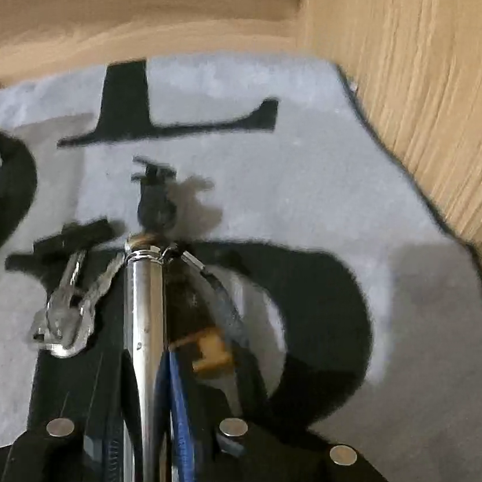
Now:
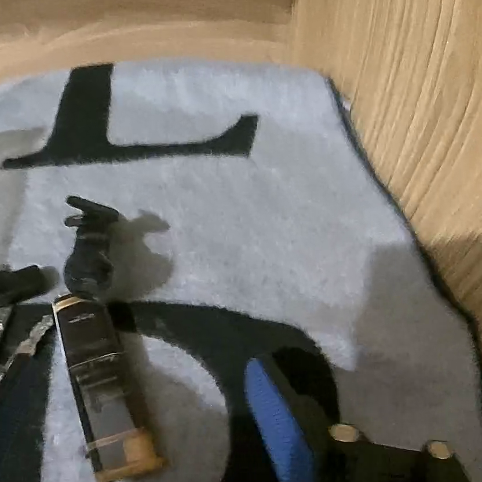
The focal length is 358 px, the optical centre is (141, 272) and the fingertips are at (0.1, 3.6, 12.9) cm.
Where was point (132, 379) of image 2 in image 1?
[201, 299]
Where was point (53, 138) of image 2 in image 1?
[101, 122]
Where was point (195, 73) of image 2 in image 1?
[221, 64]
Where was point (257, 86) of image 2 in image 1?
[276, 73]
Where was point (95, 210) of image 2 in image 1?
[158, 166]
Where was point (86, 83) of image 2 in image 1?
[124, 75]
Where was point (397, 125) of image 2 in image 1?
[396, 96]
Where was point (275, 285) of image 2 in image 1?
[307, 225]
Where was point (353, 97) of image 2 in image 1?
[358, 79]
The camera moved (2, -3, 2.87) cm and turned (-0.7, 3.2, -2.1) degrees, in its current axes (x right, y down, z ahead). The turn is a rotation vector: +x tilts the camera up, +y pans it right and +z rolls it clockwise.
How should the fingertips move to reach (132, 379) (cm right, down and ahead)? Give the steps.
Match in image 1: (201, 299)
Lens distortion: small
Without the rotation = (201, 299) rotated by (0.7, -3.2, 2.1) degrees = (180, 296)
Shift in y = 296 − 379 = -83 px
Pixels from centre = 296 − 272 = 24 px
Depth = (focal length × move down − pixels from centre × move ahead) ÷ shift = (358 × (-3) − 24 × 2.87) ÷ (-83) = (-1074 − 68.88) ÷ (-83) = -1142.88 ÷ (-83) = 13.8 cm
Right of the camera = (x − centre x) × depth ÷ focal length = (132 − 141) × 13.8 ÷ 358 = -0.3 cm
Down from the camera = (y − centre y) × depth ÷ focal length = (379 − 272) × 13.8 ÷ 358 = 4.1 cm
Offset = (right, down, depth) − fingertips = (-0.3, 4.1, 13.8) − (0.1, 3.6, 12.9) = (-0.4, 0.5, 0.9) cm
Would the fingertips close on that exact spot? maybe
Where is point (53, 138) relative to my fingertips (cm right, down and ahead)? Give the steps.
Match in image 1: (101, 122)
Lens distortion: too large to triangulate
Estimated depth ≈ 23.1 cm
Right of the camera ≈ -6.1 cm
Down from the camera ≈ -9.3 cm
Offset = (right, down, depth) − fingertips = (-6.1, -9.3, 23.1) − (0.1, 3.6, 12.9) = (-6.2, -12.9, 10.2) cm
Would the fingertips close on that exact spot? no
